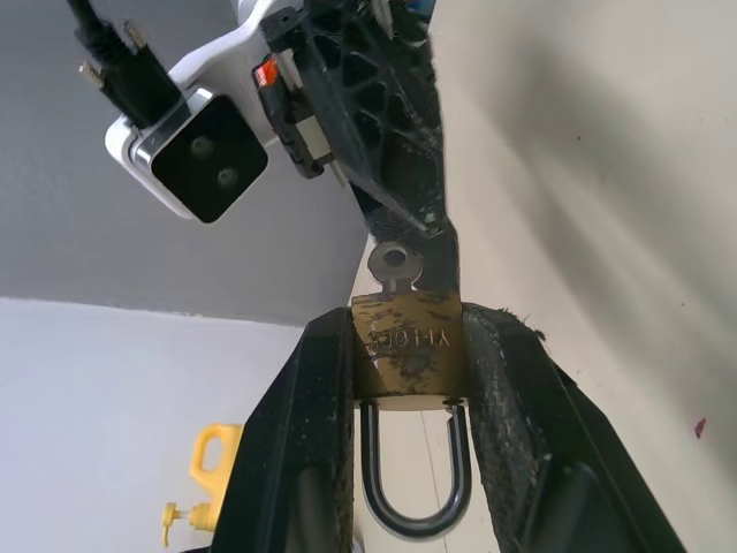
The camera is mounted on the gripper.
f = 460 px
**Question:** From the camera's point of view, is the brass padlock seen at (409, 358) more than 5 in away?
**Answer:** no

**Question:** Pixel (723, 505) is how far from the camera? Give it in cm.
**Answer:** 13.8 cm

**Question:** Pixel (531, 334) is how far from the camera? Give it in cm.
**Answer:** 7.8 cm

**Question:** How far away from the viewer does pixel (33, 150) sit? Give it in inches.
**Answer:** 22.5 in

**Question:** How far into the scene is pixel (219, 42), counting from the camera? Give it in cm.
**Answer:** 14.6 cm

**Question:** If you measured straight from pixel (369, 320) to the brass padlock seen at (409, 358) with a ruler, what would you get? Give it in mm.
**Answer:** 12 mm

